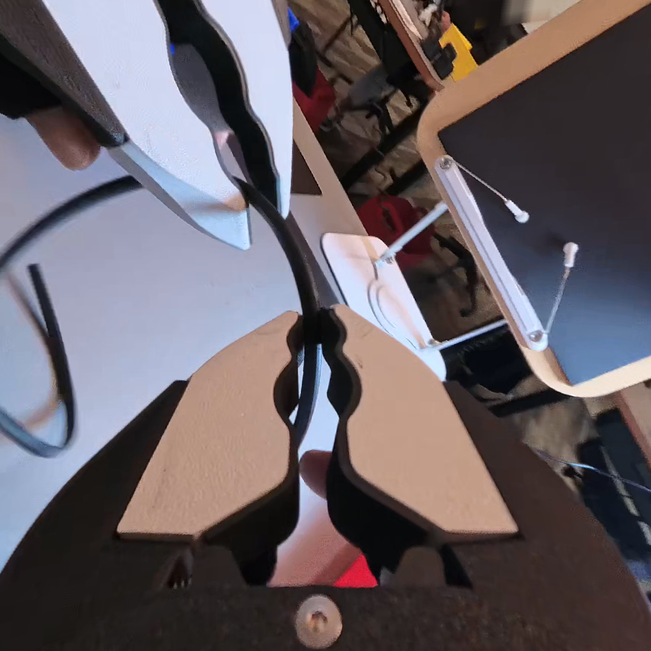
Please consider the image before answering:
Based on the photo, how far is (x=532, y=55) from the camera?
1.314 feet

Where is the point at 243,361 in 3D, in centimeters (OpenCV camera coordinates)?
(-2.1, 1.0, 10.0)

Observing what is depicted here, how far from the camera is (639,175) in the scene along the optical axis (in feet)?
1.225

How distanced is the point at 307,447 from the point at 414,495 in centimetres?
28.1

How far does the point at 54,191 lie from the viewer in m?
0.277

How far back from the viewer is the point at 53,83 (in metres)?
0.096

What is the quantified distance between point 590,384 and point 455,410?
0.372 metres

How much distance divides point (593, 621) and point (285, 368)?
0.233 feet

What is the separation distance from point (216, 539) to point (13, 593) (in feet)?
0.091

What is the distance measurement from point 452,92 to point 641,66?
6.33 inches

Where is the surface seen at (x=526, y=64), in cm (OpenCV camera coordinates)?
(19.3, -25.1, 40.1)

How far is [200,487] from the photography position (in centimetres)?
6.9

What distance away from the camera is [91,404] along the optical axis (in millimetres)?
233

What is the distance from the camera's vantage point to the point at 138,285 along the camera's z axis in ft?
0.952

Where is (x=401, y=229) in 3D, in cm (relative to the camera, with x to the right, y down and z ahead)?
(33.5, -42.3, 181.3)

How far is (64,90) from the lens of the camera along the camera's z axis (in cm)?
9.7

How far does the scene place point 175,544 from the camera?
0.198ft

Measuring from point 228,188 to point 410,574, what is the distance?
0.396ft
